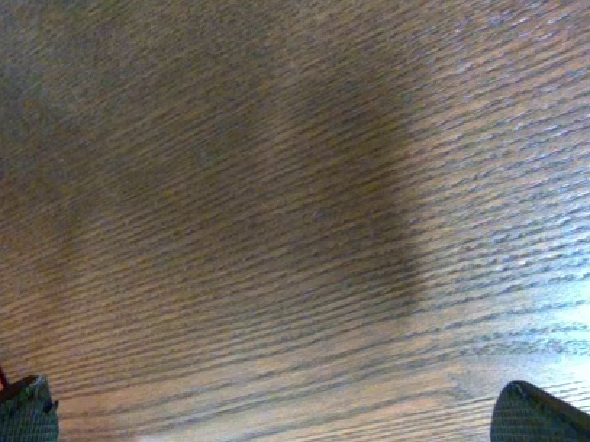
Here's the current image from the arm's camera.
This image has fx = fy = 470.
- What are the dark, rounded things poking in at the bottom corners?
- The gripper's fingertips
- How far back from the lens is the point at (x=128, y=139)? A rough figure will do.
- Roughly 14 centimeters.
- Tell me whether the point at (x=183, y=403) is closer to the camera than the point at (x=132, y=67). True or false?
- False.
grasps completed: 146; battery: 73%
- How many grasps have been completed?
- 146 grasps
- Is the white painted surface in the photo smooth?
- The surface isn't painted white; it's brown with a visible wood grain.
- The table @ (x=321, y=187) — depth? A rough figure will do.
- Roughly 13 centimeters.
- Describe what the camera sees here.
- The view is filled by a brown wood-grain surface with a soft shadow across it and a bright reflection at the right. Dark gripper tips show in the two bottom corners. Nothing is sitting in the open area between them, and a bit of something red shows at the left edge.
